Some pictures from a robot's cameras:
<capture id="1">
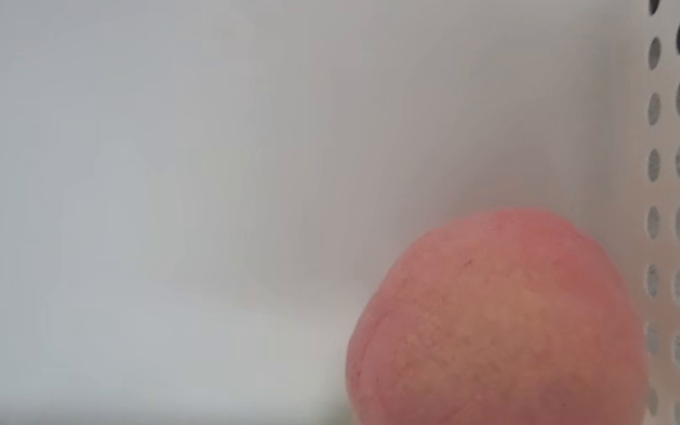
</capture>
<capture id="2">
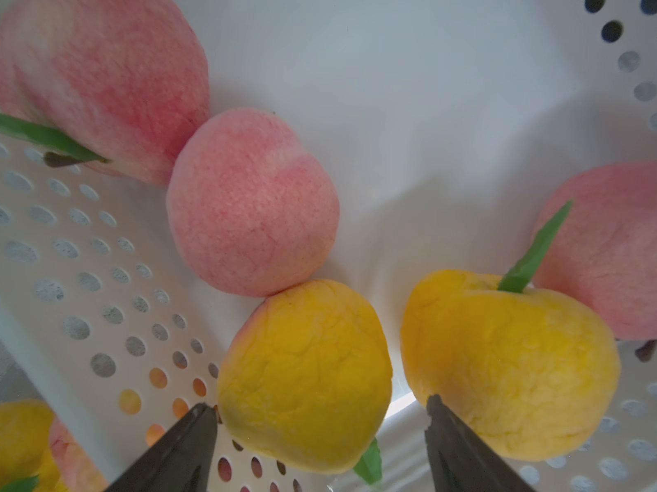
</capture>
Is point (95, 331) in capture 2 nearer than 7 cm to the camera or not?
No.
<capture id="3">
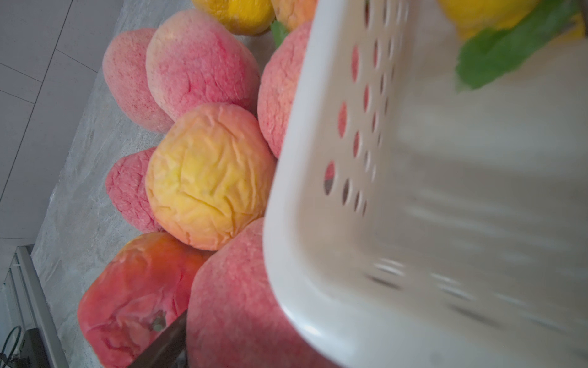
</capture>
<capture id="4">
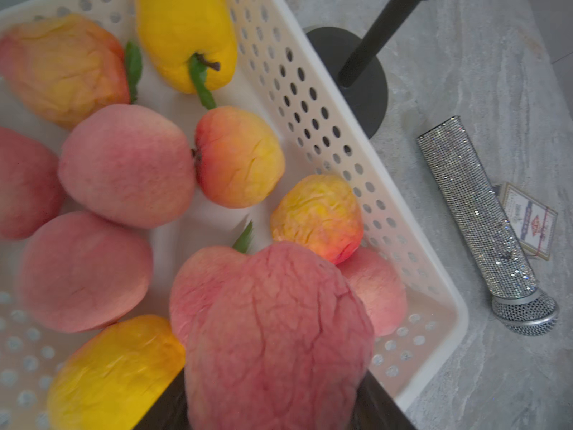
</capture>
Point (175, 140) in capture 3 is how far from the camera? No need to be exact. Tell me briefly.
10 cm from the camera.
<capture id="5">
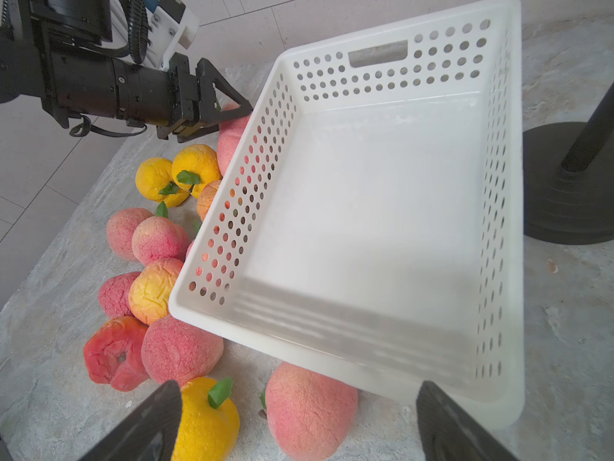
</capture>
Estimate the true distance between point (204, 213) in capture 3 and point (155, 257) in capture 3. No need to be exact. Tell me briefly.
Estimated: 4 cm.
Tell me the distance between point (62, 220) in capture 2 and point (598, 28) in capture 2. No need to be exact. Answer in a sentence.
It comes to 25 cm.
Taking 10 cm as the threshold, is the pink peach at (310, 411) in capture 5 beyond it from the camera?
Yes.
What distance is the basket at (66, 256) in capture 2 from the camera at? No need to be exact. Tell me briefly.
Looks like 10 cm.
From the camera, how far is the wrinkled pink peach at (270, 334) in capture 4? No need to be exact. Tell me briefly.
Maybe 6 cm.
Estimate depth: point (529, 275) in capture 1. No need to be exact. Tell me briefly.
12 cm from the camera.
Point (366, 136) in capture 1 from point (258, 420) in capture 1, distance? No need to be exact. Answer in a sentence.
I get 8 cm.
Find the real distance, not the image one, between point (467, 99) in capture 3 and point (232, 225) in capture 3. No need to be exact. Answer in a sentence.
That's roughly 12 cm.
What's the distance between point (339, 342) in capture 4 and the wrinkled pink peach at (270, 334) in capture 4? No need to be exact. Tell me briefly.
About 2 cm.
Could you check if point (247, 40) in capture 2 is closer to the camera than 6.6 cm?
No.
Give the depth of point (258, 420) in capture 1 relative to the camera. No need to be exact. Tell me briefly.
Around 18 cm.
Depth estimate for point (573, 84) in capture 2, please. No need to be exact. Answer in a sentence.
The depth is 14 cm.
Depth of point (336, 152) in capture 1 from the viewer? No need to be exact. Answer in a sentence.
It's 17 cm away.
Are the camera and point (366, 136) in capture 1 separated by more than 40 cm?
No.
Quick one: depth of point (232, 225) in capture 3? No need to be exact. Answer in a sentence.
I'd say 9 cm.
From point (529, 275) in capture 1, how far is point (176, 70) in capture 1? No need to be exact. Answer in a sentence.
They're about 12 cm apart.
